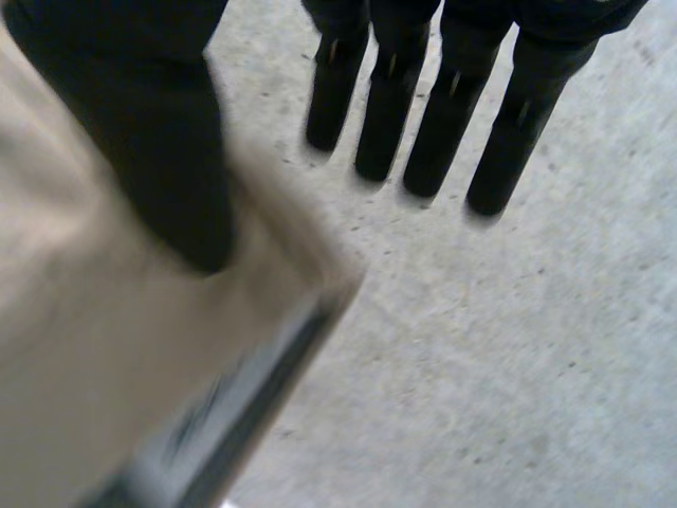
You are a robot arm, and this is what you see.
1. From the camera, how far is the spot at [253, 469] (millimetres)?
The spot at [253, 469] sits about 510 millimetres away.
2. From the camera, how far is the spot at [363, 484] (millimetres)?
The spot at [363, 484] sits about 527 millimetres away.
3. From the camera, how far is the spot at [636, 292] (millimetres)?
The spot at [636, 292] sits about 569 millimetres away.
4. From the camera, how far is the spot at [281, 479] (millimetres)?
The spot at [281, 479] sits about 513 millimetres away.
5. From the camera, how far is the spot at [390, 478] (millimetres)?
The spot at [390, 478] sits about 531 millimetres away.
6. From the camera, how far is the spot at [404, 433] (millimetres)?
The spot at [404, 433] sits about 532 millimetres away.
